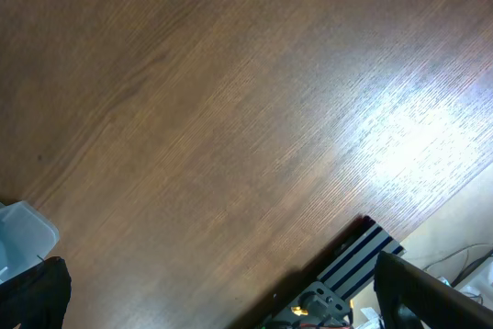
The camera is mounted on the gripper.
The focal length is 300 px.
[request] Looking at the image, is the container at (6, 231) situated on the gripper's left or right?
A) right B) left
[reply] B
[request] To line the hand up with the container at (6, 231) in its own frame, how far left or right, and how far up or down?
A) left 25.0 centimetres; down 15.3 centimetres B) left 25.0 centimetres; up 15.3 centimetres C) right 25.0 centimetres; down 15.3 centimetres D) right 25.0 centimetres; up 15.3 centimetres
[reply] A
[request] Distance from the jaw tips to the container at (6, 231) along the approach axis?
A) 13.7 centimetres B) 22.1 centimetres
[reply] B
